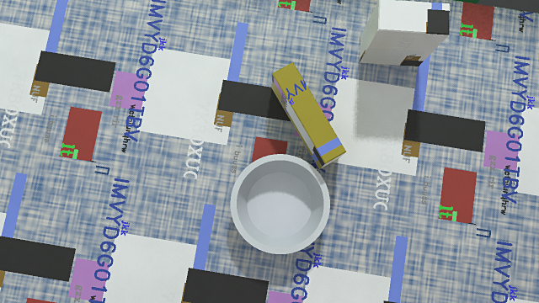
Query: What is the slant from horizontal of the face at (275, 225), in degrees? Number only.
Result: 0
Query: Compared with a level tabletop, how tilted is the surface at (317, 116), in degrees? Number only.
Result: 0
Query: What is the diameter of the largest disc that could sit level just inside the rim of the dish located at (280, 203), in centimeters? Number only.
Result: 6.9
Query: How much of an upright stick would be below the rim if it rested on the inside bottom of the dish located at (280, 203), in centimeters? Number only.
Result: 2.5
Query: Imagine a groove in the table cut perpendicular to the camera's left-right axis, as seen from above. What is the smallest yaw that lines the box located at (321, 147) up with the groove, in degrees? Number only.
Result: 29
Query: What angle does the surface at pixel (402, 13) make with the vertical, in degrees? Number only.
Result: 90
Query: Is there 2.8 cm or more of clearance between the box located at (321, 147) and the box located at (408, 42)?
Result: yes
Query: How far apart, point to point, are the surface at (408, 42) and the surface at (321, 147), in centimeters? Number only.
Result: 10.5
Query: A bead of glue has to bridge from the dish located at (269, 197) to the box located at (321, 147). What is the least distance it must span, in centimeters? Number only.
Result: 0.6
